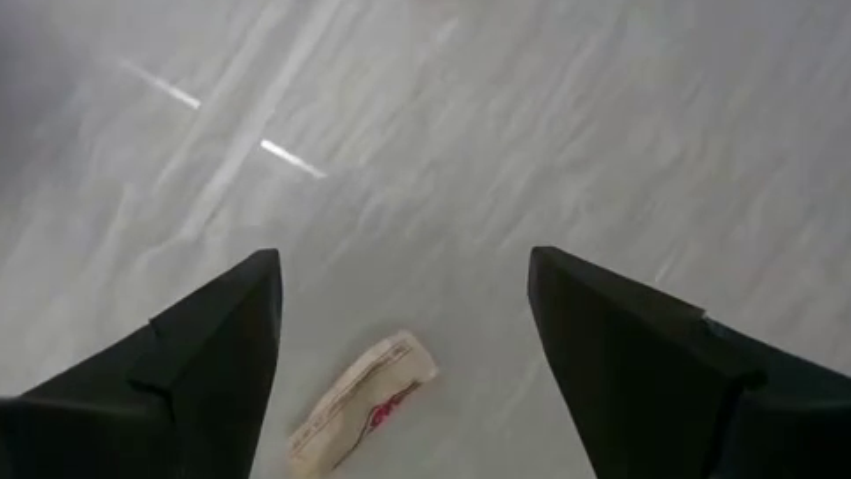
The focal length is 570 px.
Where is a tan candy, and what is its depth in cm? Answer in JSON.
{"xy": [360, 405], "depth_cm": 22.9}
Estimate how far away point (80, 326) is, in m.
0.241
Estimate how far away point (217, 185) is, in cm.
24.6
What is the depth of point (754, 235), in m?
0.253
